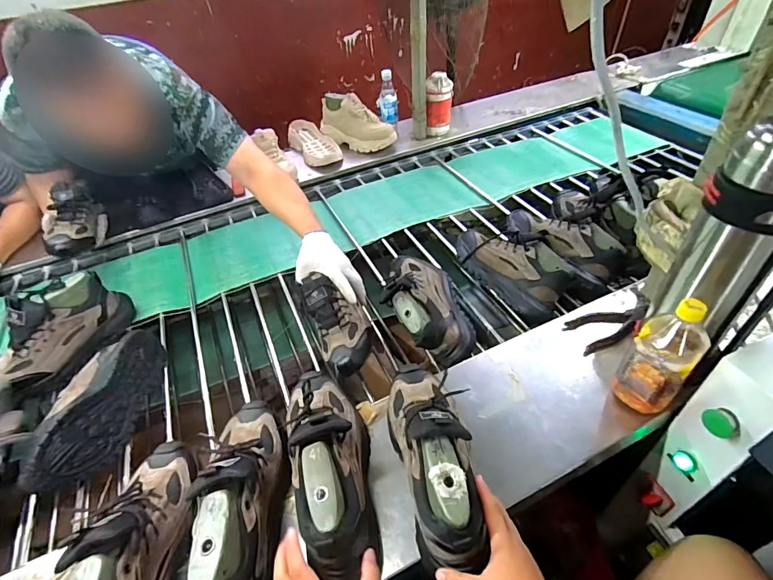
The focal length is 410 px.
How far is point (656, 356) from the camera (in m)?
0.559
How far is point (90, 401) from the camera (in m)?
0.682
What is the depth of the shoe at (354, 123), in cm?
145.8
